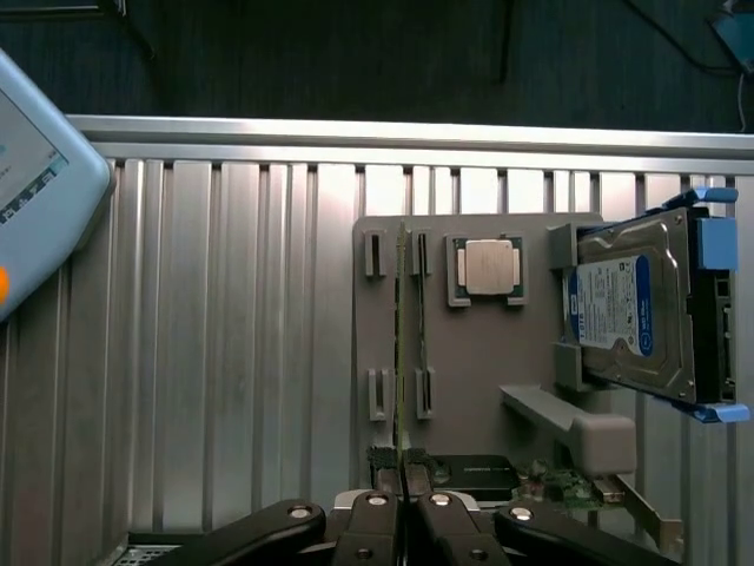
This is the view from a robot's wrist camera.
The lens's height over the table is 38.4 cm.
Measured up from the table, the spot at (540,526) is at 28.9 cm.
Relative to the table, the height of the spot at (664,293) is 14.0 cm.
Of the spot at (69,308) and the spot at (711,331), the spot at (69,308) is lower.
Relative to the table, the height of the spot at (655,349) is 13.1 cm.
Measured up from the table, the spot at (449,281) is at 1.8 cm.
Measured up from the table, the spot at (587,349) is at 5.5 cm.
